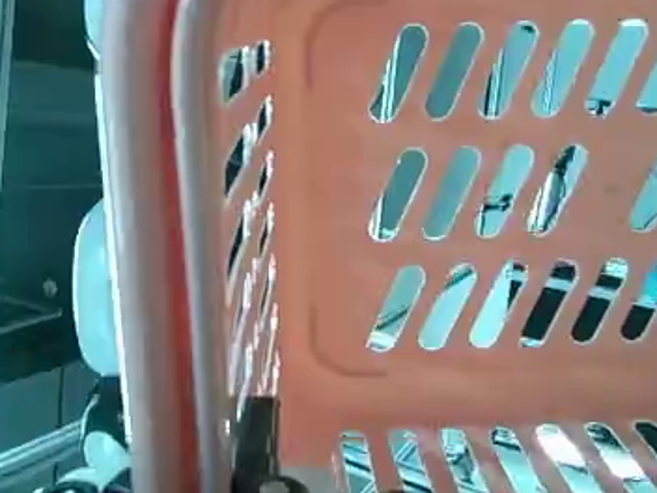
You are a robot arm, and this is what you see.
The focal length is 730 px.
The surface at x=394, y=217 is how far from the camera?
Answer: 9.7 inches
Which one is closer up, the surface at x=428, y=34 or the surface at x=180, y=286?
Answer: The surface at x=180, y=286
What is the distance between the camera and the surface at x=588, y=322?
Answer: 10.2 inches
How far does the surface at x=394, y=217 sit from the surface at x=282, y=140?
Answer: 1.8 inches
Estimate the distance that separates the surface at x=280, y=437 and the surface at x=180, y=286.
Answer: 6.5 inches
